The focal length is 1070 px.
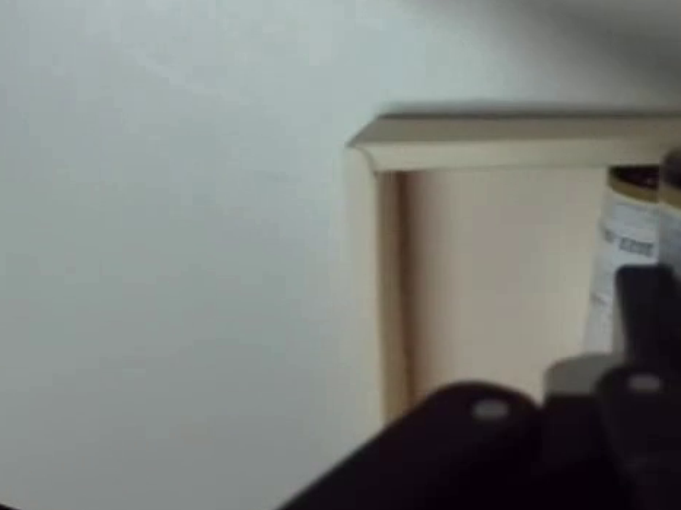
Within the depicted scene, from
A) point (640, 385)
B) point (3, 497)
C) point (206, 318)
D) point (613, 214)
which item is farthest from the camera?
point (3, 497)

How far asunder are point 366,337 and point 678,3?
0.348 ft

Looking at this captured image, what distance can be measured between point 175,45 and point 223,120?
0.020 m

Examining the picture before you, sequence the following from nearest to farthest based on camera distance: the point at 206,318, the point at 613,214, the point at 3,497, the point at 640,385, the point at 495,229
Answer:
1. the point at 640,385
2. the point at 613,214
3. the point at 495,229
4. the point at 206,318
5. the point at 3,497

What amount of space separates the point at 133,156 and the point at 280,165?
0.036 m

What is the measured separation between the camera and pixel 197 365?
0.967ft

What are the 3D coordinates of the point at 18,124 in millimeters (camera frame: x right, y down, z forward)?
(-77, -32, 281)

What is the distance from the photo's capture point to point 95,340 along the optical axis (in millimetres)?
298

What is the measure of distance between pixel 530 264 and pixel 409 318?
34 mm

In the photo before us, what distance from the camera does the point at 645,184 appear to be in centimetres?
22.6

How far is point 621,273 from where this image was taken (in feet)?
0.519

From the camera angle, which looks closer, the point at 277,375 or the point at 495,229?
the point at 495,229

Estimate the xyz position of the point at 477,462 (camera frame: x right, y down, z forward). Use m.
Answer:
(0.014, 0.021, 0.110)

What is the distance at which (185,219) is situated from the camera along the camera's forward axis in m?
0.280

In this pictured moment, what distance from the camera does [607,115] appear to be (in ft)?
0.813

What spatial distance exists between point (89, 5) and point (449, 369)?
4.89 inches

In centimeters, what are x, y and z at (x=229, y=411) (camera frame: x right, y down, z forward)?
(-2.8, 4.2, 29.8)

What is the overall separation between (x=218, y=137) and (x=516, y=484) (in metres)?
0.172

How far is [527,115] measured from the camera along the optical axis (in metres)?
0.252

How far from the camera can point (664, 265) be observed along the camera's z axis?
0.529 feet

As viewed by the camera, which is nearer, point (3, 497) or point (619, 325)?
point (619, 325)

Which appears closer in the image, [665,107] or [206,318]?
[665,107]

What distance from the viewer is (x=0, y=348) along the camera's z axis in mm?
305
